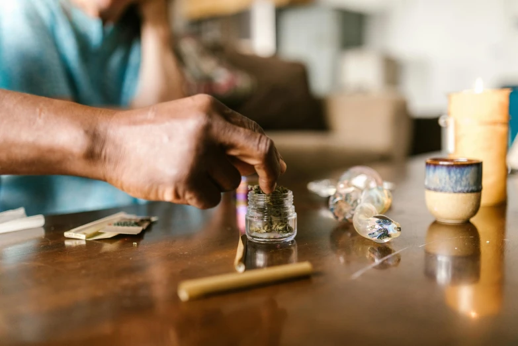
open gripper how much for the rolled paper cone at pixel (241, 280)? Round it. Don't use digits.
Answer:
one centimetre
Would a 10 centimetres slot accommodate the ceramic cup widthwise?
Answer:
yep
Estimate the small glass jar's real width, not how big it looks in the image. Round it. Don't use digits.
Answer:
five centimetres
